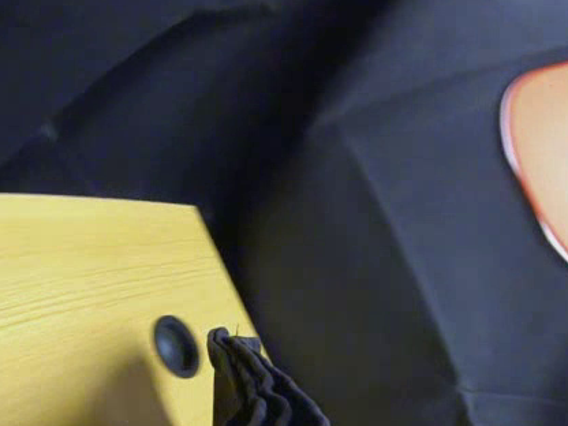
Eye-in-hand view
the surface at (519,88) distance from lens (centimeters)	42.2
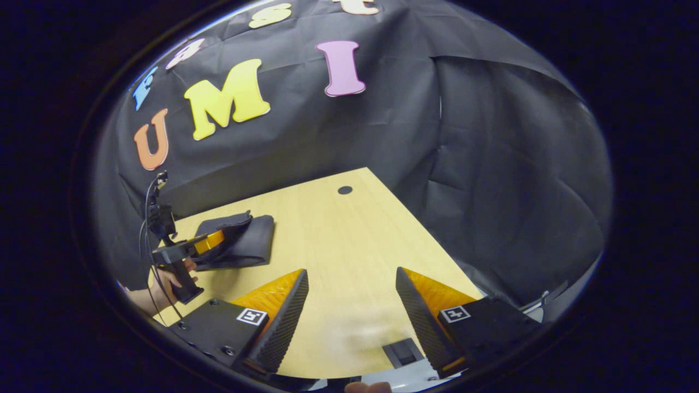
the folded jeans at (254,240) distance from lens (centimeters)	42.1
